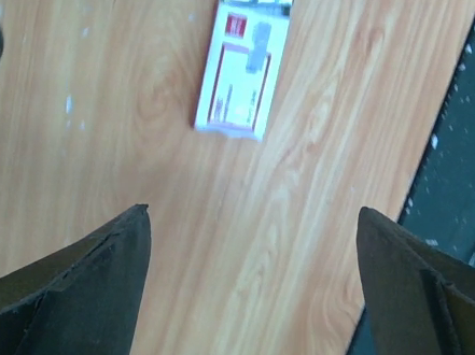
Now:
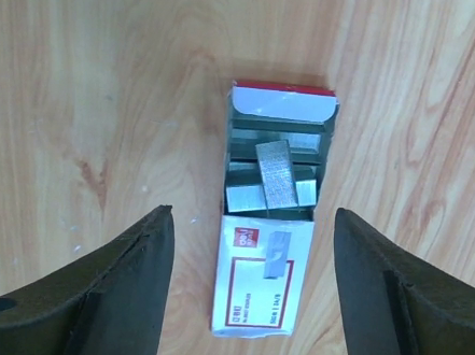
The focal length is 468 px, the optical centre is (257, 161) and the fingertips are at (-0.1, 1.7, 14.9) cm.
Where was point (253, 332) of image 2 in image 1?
[230, 132]
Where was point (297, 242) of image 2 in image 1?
[275, 37]
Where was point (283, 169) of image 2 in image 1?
out of view
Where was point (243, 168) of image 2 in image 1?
out of view
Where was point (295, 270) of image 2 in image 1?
[271, 66]
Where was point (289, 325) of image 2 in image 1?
[261, 130]
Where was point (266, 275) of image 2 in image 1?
[248, 66]
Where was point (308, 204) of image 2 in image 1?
[286, 4]
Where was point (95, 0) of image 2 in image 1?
out of view
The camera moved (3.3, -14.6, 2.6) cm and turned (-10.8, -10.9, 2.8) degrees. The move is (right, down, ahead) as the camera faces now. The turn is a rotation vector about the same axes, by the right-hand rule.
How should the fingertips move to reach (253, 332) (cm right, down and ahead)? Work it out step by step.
Match in image 1: (230, 132)
Lens distortion: small
With the camera's turn undone = (230, 132) rotated by (10.8, 10.9, -2.8) degrees = (317, 40)
Parallax in y = 40 - 332 = -292 px
Pixels from centre = 40 - 161 = -121 px
Depth = (focal length * move down - pixels from centre * move ahead) / parallax = (468 * (-14.6) - (-121) * 2.6) / (-292) = (-6832.8 - (-314.6)) / (-292) = -6518.2 / (-292) = 22.3 cm
Right of the camera = (x - centre x) * depth / focal length = (253 - 257) * 22.3 / 468 = -0.2 cm
Down from the camera = (y - centre y) * depth / focal length = (332 - 161) * 22.3 / 468 = 8.1 cm
From the fingertips = (right, down, depth) - fingertips = (-0.2, 8.1, 22.3) - (-0.1, 1.7, 14.9) = (-0.1, 6.4, 7.4) cm
Between the fingers? no
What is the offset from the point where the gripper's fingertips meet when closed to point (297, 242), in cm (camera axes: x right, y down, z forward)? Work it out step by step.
Match in image 1: (275, 37)
Lens distortion: small
With the camera's turn undone = (275, 37) rotated by (10.8, 10.9, -2.8) degrees = (362, -72)
Parallax in y = -72 - 242 = -314 px
Pixels from centre = -72 - 161 = -233 px
Depth = (focal length * move down - pixels from centre * move ahead) / parallax = (468 * (-14.6) - (-233) * 2.6) / (-314) = (-6832.8 - (-605.8)) / (-314) = -6227 / (-314) = 19.8 cm
Right of the camera = (x - centre x) * depth / focal length = (297 - 257) * 19.8 / 468 = 1.7 cm
Down from the camera = (y - centre y) * depth / focal length = (242 - 161) * 19.8 / 468 = 3.4 cm
From the fingertips = (right, down, depth) - fingertips = (1.7, 3.4, 19.8) - (-0.1, 1.7, 14.9) = (1.8, 1.7, 4.9) cm
Between the fingers? no
